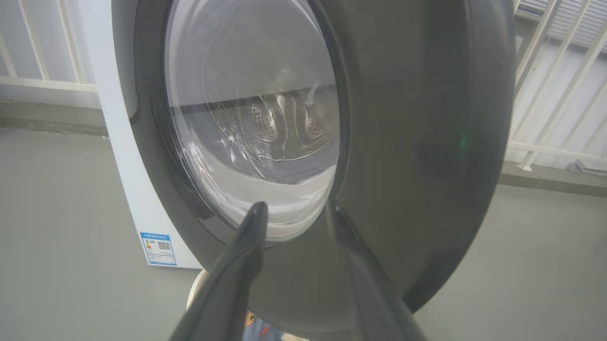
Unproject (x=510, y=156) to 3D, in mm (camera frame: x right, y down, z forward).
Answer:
(1412, -190, 1558)

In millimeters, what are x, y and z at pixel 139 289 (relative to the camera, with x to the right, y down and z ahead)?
(-400, 257, 548)

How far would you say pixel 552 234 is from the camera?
1011mm

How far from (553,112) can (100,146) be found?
2.52 m

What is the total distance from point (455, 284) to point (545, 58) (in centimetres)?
138.7

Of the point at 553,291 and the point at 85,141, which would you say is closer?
the point at 553,291

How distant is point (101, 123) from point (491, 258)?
1.88 meters

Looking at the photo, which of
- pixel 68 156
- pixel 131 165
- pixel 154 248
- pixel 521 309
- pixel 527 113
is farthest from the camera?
pixel 527 113

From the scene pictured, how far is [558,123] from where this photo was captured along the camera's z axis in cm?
133.6

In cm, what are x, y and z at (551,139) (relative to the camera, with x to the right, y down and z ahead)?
(154.4, -28.1, 139.1)

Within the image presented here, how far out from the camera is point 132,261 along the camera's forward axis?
2.005ft

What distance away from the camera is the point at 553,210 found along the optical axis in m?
1.21

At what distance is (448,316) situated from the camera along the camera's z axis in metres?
0.61

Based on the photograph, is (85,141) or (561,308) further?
(85,141)

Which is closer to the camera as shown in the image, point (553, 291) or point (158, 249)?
point (158, 249)

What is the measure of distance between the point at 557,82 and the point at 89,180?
2360 mm

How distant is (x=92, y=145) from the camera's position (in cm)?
112.5

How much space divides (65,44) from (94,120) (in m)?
0.38

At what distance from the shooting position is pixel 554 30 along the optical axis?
1106 millimetres

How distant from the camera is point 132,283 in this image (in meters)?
0.56

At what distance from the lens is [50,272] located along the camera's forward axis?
1.790 feet

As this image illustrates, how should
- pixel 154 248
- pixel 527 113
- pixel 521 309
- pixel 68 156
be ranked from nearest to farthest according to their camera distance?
pixel 154 248 < pixel 521 309 < pixel 68 156 < pixel 527 113

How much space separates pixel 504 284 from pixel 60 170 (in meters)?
1.70
